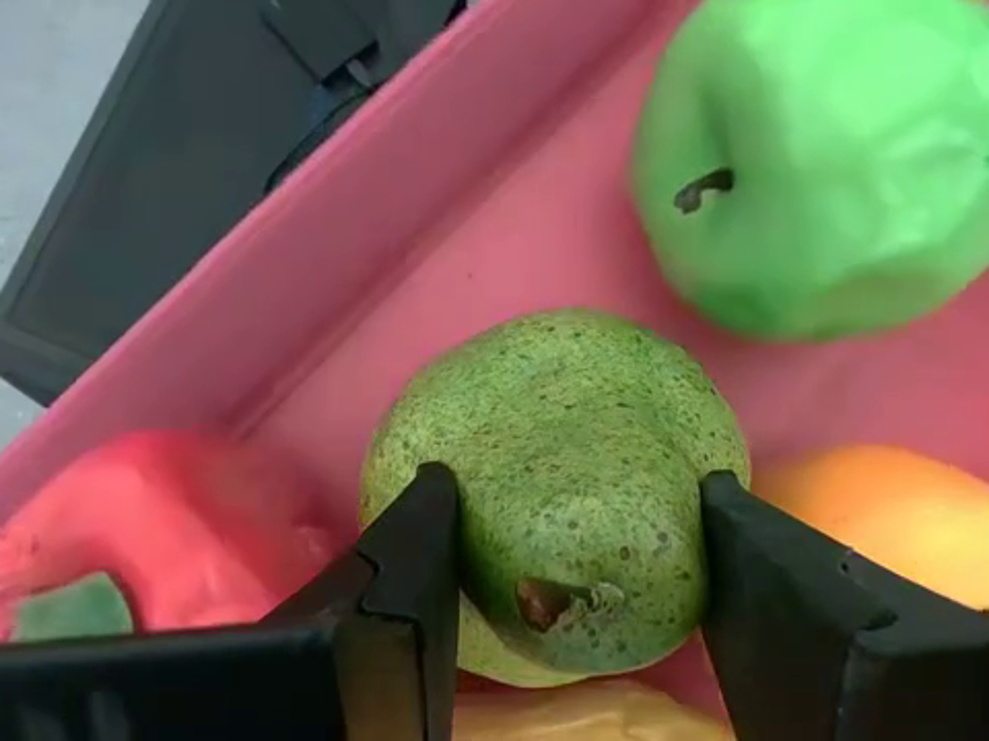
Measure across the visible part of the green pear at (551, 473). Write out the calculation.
Physical span ≈ 5.4 cm
Edge pixels: (466, 345), (671, 651)
Span in pixels = √((671 - 466)² + (651 - 345)²) = 368 px
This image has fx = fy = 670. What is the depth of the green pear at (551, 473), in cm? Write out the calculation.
Distance from the camera = focal length × physical span / span in pixels = 670 × 5.4 / 368 = 9.8 cm
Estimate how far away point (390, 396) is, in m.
0.169
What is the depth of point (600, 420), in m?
0.091
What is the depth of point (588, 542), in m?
0.079
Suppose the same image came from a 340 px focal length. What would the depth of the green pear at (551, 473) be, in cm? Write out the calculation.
Distance from the camera = focal length × physical span / span in pixels = 340 × 5.4 / 368 = 5.0 cm
